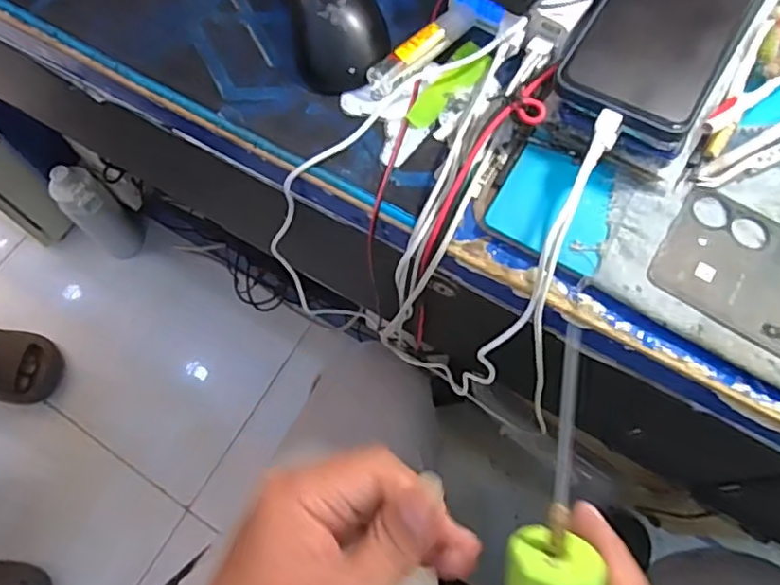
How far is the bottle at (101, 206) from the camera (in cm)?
111.7
